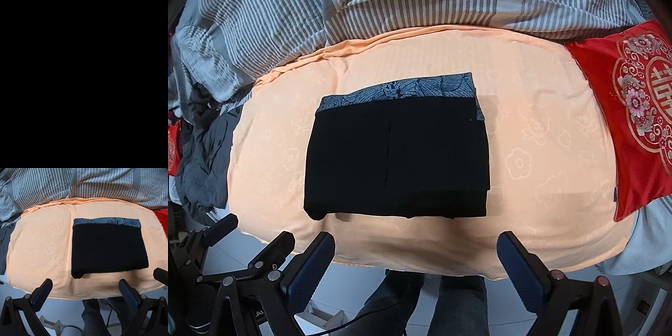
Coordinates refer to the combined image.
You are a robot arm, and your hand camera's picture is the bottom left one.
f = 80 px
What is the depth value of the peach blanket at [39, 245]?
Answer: Around 33.8 centimetres.
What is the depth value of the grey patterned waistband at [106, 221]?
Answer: Around 26.6 centimetres.
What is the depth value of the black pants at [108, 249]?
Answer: Around 24.2 centimetres.
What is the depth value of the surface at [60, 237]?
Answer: Around 35.2 centimetres.
